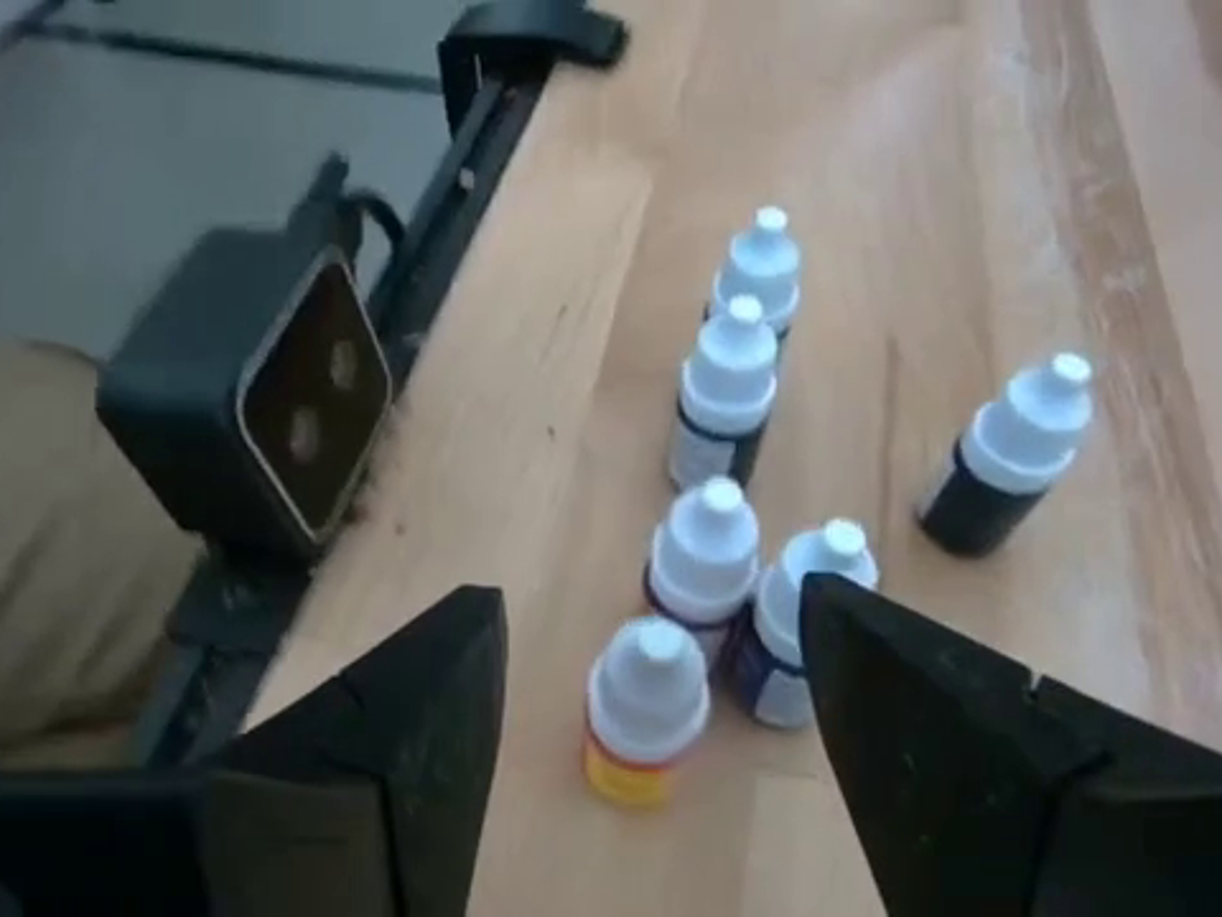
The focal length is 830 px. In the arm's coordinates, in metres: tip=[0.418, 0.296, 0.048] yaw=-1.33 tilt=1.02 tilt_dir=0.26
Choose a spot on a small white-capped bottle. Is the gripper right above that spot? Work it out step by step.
Small white-capped bottle: pixel (729, 370)
Where the gripper would land: (656, 613)
Error right in the image ~ 0.017 m
Error up in the image ~ 0.051 m
Image right, in the arm's axes = (cos(yaw), sin(yaw)) = (cos(-1.33), sin(-1.33)) = (0.238, -0.971)
Image up, in the arm's axes = (-sin(yaw), cos(yaw)) = (0.971, 0.238)
Move = error right * image right + error up * image up = 0.017 * (0.238, -0.971) + 0.051 * (0.971, 0.238) = (0.054, -0.004) m
Target = tip + move = (0.418, 0.296) + (0.054, -0.004) = (0.472, 0.292) m
Length of the move = sqrt(0.054**2 + (-0.004)**2) = 0.054 m
Lined up (within 0.02 m)? 0.054 >= 0.02, so no
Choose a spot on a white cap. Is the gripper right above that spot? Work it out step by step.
White cap: pixel (762, 258)
Where the gripper would land: (656, 613)
Error right in the image ~ 0.025 m
Error up in the image ~ 0.078 m
Image right, in the arm's axes = (cos(yaw), sin(yaw)) = (cos(-1.33), sin(-1.33)) = (0.238, -0.971)
Image up, in the arm's axes = (-sin(yaw), cos(yaw)) = (0.971, 0.238)
Move = error right * image right + error up * image up = 0.025 * (0.238, -0.971) + 0.078 * (0.971, 0.238) = (0.082, -0.006) m
Target = tip + move = (0.418, 0.296) + (0.082, -0.006) = (0.500, 0.290) m
Length of the move = sqrt(0.082**2 + (-0.006)**2) = 0.082 m
Lined up (within 0.02 m)? 0.082 >= 0.02, so no
